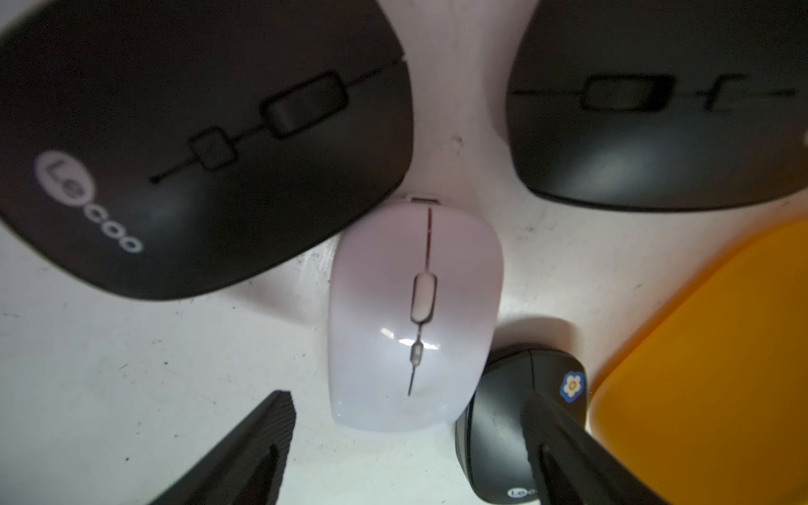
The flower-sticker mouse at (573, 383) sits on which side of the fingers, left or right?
Right.
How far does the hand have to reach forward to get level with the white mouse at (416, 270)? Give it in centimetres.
0.8cm.
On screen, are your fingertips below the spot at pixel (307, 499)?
No.
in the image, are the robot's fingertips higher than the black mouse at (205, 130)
No.
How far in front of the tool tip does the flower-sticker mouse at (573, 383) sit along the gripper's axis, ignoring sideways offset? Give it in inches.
0.8in.
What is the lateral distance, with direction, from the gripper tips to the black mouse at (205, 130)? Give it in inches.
Left 1.5in.
